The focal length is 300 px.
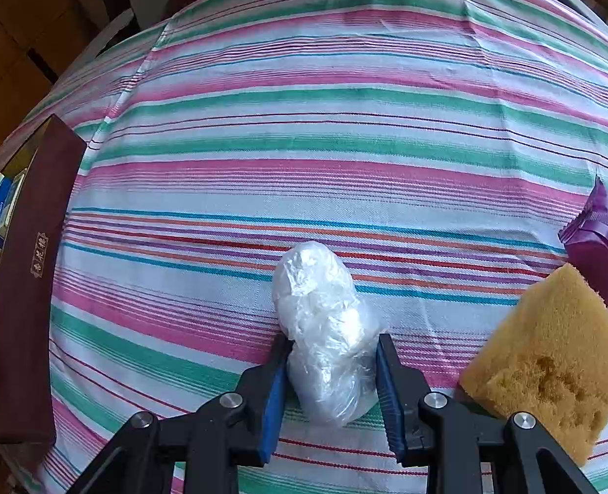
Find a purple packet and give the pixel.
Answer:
(601,248)

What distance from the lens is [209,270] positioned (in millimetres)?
149

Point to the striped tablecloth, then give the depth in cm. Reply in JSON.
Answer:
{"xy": [382, 117], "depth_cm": 16.7}

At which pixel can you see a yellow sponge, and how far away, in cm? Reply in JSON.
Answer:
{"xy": [550, 361], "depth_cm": 7.1}

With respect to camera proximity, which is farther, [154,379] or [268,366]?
[154,379]

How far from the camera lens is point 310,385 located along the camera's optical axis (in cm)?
9.3

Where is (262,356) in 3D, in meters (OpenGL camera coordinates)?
(-0.019, -0.048, -0.127)

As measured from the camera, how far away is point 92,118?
260 millimetres

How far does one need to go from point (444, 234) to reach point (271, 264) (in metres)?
0.084

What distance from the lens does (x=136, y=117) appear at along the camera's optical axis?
221mm

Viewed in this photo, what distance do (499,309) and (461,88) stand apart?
149 millimetres

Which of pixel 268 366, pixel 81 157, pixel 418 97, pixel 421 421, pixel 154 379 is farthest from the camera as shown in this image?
pixel 81 157

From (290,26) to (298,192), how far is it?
191mm

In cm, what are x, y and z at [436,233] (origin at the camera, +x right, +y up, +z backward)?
(6.3, 0.7, -13.3)

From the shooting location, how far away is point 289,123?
0.585 ft

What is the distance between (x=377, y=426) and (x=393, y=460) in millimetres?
17

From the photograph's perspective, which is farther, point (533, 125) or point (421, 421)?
point (533, 125)

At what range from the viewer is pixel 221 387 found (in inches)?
4.88

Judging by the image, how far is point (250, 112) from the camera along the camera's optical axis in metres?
0.189

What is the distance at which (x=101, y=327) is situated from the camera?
5.86 inches
